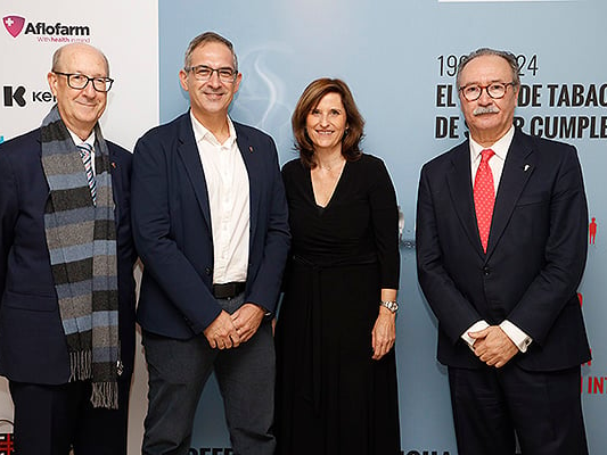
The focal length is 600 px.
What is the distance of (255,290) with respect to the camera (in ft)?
7.42

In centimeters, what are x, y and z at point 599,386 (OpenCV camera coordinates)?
(140, 75, 286)

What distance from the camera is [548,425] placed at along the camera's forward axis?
221 centimetres

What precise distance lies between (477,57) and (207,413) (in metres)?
2.02

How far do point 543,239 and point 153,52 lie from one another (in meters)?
1.91

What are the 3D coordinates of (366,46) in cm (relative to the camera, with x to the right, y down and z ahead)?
(29, -85, 281)

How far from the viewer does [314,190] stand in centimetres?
245

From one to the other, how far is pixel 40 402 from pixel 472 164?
1.79 metres

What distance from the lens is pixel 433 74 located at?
9.24 ft

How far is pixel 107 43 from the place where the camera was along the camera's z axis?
282 cm

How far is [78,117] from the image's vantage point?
2120 mm

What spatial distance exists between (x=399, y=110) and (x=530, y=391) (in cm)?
137

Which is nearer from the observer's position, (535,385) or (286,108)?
(535,385)

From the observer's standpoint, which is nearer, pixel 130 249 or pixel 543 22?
pixel 130 249

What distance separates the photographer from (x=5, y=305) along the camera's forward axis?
2066 millimetres

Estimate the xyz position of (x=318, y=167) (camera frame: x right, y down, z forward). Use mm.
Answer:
(61, -248, 2502)

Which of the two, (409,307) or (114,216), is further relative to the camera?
(409,307)

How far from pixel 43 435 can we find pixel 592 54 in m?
2.77

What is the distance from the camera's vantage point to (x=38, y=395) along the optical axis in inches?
81.2

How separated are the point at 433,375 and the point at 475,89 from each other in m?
1.40

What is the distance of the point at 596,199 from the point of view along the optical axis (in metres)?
2.82
